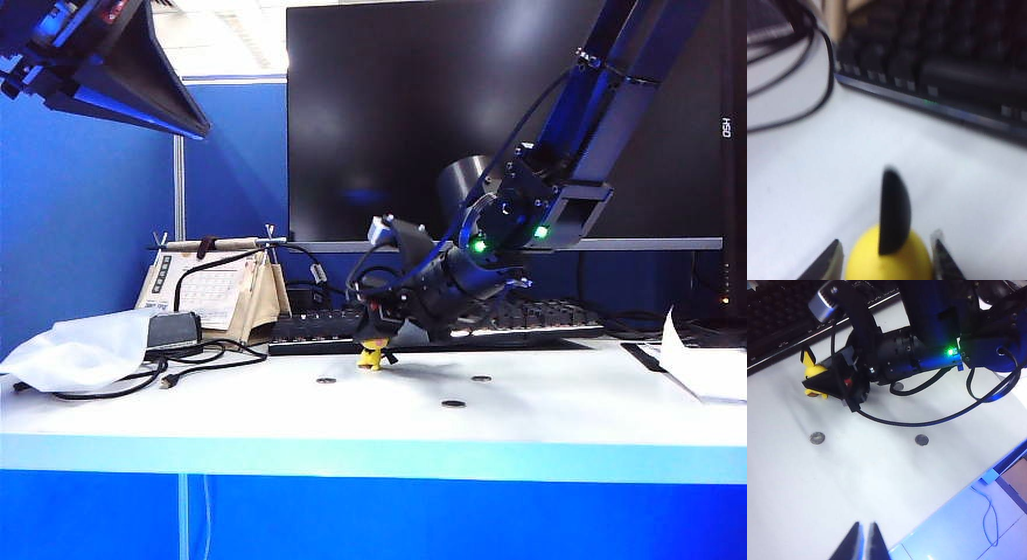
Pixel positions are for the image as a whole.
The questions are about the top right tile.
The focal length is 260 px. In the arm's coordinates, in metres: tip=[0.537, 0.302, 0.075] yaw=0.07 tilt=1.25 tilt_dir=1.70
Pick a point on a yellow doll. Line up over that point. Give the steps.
Yellow doll: pixel (891, 256)
Spot straight below the gripper: (887, 242)
Offset right in the picture ≈ 0.004 m
Offset up in the picture ≈ -0.008 m
Picture right, in the arm's axes = (cos(yaw), sin(yaw)) = (cos(0.07), sin(0.07)) = (0.998, 0.070)
Picture up, in the arm's axes = (-sin(yaw), cos(yaw)) = (-0.070, 0.998)
Move = offset right × picture right + offset up × picture up = 0.004 × (0.998, 0.070) + (-0.008) × (-0.070, 0.998) = (0.005, -0.008) m
Target = tip + move = (0.537, 0.302) + (0.005, -0.008) = (0.542, 0.294) m
Distance to move = √(0.005² + (-0.008)²) = 0.009 m
Lined up before the move (within 0.02 m)? 0.009 < 0.02, so yes
